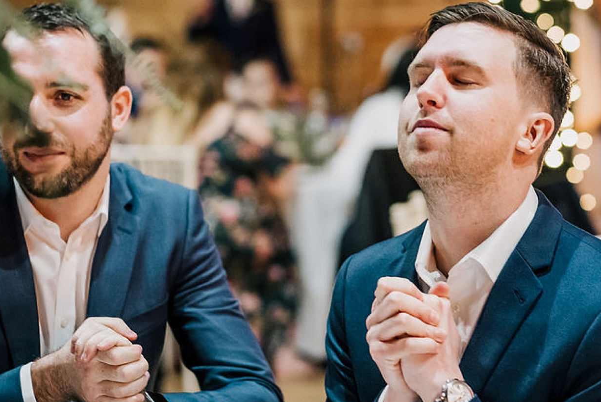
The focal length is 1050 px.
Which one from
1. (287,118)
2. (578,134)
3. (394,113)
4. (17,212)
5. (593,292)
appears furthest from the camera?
(287,118)

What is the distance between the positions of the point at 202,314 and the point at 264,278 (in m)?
3.95

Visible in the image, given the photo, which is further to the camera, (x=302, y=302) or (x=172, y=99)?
(x=302, y=302)

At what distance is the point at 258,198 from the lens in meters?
5.74

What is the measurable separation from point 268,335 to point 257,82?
1992 mm

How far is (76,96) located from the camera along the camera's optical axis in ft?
5.47

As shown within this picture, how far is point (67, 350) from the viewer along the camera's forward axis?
1533mm

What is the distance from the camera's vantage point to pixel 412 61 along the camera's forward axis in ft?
5.30

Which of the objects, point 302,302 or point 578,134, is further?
point 302,302

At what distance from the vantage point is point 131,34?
10.5 metres

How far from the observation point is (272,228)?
580 cm

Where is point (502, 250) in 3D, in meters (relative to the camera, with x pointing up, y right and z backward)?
(-0.07, 0.30, -1.53)

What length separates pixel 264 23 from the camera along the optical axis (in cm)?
901

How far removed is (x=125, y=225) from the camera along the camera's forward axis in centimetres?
180

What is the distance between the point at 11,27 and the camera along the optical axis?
97 centimetres

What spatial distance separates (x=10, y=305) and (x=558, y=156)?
2.88 meters

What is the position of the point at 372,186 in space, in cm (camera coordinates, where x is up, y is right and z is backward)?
(7, 34, -486)

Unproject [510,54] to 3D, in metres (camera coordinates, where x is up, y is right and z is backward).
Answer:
(0.21, 0.31, -1.51)

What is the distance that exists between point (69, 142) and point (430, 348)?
2.25 feet

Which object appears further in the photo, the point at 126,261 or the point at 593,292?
the point at 126,261

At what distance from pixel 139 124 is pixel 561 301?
5.24 meters

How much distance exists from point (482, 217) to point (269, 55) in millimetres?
7605

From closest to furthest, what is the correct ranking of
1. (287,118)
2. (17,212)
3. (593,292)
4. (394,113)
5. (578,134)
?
(593,292), (17,212), (578,134), (394,113), (287,118)
